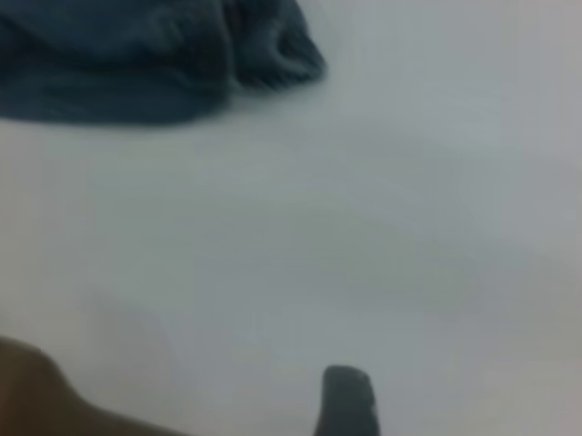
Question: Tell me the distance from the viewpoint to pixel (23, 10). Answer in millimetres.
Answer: 563 millimetres

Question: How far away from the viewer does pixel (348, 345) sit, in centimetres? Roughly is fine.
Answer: 46 centimetres

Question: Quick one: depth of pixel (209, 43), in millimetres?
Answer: 519 millimetres

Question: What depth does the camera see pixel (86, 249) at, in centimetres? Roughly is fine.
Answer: 51 centimetres

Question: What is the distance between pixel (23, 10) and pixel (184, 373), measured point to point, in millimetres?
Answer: 313 millimetres

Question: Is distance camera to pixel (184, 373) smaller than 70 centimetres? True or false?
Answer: true

